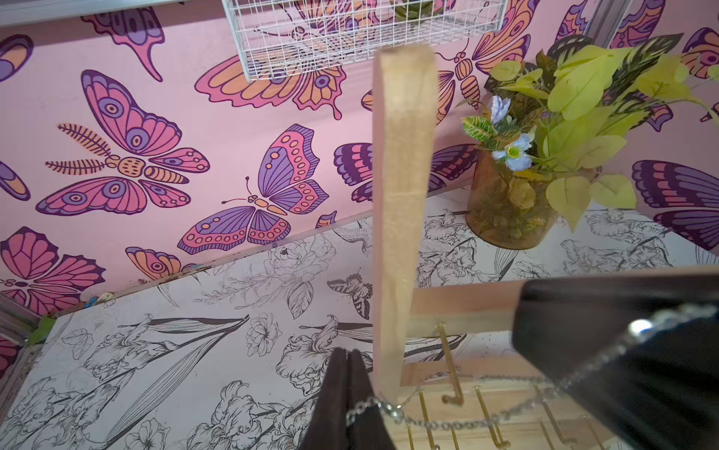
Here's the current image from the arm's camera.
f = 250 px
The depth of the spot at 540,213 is 16.2 in.
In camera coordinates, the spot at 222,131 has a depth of 15.7 in.
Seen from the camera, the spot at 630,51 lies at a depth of 12.7 in.
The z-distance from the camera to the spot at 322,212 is 22.0 in.
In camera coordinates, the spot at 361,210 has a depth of 23.4 in.
